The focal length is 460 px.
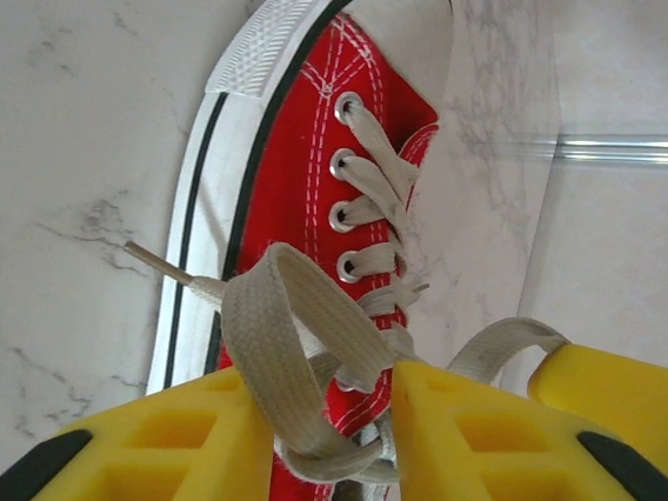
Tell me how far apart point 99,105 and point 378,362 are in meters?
0.089

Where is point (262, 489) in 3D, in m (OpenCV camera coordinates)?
(-0.013, 0.044, 0.086)

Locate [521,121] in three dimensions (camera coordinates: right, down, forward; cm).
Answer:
(19.4, -13.3, 47.2)

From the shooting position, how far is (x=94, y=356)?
0.119 metres

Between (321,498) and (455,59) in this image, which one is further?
(455,59)

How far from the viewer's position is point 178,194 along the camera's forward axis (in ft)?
0.423

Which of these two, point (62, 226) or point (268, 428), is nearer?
point (268, 428)

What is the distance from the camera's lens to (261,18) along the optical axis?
12.9 cm

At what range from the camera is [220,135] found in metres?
0.123

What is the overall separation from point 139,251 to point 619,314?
642mm

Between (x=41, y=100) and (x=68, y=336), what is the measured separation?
0.184 feet

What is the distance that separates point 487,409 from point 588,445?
14 millimetres

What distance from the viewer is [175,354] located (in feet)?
0.412

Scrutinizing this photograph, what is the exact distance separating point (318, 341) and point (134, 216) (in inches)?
2.57

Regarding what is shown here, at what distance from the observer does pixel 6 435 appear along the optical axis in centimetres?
10.4

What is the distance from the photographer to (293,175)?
0.421 feet

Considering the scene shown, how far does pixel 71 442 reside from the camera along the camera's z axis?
0.063 m

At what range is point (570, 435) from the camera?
2.55 inches

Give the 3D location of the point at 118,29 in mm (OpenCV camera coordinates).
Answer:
(-53, -54, 110)

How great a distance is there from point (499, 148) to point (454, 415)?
386 millimetres

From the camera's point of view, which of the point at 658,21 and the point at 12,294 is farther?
the point at 658,21

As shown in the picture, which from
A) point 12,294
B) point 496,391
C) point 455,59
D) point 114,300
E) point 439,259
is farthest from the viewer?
point 439,259

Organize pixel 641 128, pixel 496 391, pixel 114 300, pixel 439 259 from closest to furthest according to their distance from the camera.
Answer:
pixel 496 391
pixel 114 300
pixel 439 259
pixel 641 128
